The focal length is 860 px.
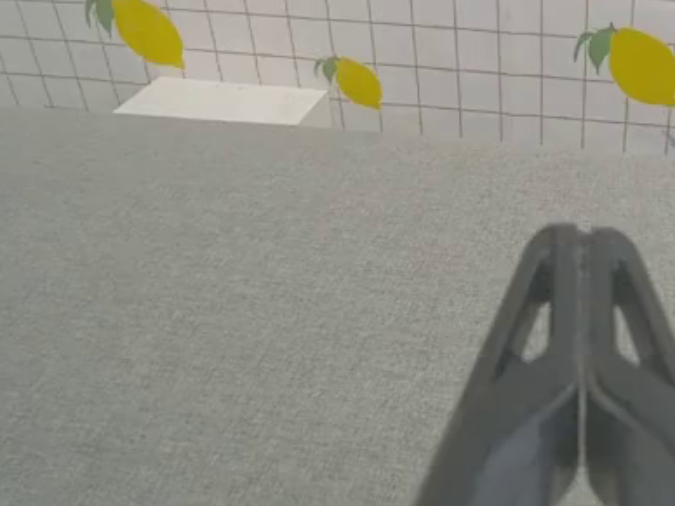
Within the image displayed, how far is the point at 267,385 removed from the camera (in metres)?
0.31

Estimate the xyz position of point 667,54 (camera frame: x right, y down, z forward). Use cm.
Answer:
(34.4, -20.8, 85.1)

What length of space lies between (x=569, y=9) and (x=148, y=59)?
0.52 m

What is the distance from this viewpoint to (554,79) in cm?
91.7

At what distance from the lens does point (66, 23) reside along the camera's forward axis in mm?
1123

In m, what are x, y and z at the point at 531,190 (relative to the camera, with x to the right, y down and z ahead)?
(0.092, -0.029, 0.404)

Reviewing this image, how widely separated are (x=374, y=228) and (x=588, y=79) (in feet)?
1.96

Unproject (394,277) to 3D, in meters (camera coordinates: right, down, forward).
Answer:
(0.024, 0.010, 0.356)

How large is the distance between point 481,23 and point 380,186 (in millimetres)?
552

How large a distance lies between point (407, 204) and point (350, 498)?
17.0 centimetres

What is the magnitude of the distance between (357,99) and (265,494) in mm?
797

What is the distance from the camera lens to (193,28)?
105.6 cm

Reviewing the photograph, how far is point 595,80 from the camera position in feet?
2.95

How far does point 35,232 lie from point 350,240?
0.460 feet

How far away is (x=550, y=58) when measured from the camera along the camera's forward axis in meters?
0.91

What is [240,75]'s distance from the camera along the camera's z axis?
3.514 feet

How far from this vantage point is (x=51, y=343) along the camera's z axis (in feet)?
1.14

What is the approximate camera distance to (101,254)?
1.301 feet
